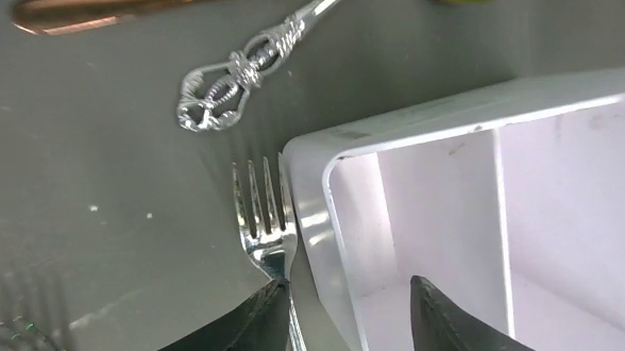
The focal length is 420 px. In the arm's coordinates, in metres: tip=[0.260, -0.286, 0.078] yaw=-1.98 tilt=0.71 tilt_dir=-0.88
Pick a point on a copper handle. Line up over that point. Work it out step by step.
Copper handle: pixel (138, 4)
Where the gripper would land: (337, 276)
Error right in the picture: about -0.062 m
Error up in the picture: about 0.102 m
Picture right, in the arm's axes = (cos(yaw), sin(yaw)) = (cos(-1.98), sin(-1.98)) = (-0.398, -0.917)
Picture up, in the arm's axes = (-sin(yaw), cos(yaw)) = (0.917, -0.398)
Move = error right * picture right + error up * picture up = -0.062 * (-0.398, -0.917) + 0.102 * (0.917, -0.398) = (0.118, 0.016) m
Target = tip + move = (0.260, -0.286) + (0.118, 0.016) = (0.378, -0.270) m
Distance to move = sqrt(0.118^2 + 0.016^2) = 0.119 m
Lined up to begin with (within 0.02 m)? 0.119 >= 0.02, so no
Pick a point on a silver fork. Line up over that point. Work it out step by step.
Silver fork: pixel (272, 244)
Where the gripper would land: (337, 276)
Error right in the picture: about -0.015 m
Error up in the picture: about 0.001 m
Picture right, in the arm's axes = (cos(yaw), sin(yaw)) = (cos(-1.98), sin(-1.98)) = (-0.398, -0.917)
Picture up, in the arm's axes = (-sin(yaw), cos(yaw)) = (0.917, -0.398)
Move = error right * picture right + error up * picture up = -0.015 * (-0.398, -0.917) + 0.001 * (0.917, -0.398) = (0.007, 0.013) m
Target = tip + move = (0.260, -0.286) + (0.007, 0.013) = (0.267, -0.273) m
Distance to move = sqrt(0.007^2 + 0.013^2) = 0.015 m
Lined up to begin with (within 0.02 m)? 0.015 < 0.02, so yes
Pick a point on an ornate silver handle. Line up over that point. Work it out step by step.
Ornate silver handle: pixel (229, 84)
Where the gripper would land: (337, 276)
Error right in the picture: about -0.030 m
Error up in the picture: about 0.074 m
Picture right, in the arm's axes = (cos(yaw), sin(yaw)) = (cos(-1.98), sin(-1.98)) = (-0.398, -0.917)
Picture up, in the arm's axes = (-sin(yaw), cos(yaw)) = (0.917, -0.398)
Move = error right * picture right + error up * picture up = -0.030 * (-0.398, -0.917) + 0.074 * (0.917, -0.398) = (0.080, -0.002) m
Target = tip + move = (0.260, -0.286) + (0.080, -0.002) = (0.340, -0.288) m
Distance to move = sqrt(0.080^2 + (-0.002)^2) = 0.080 m
Lined up to begin with (within 0.02 m)? 0.080 >= 0.02, so no
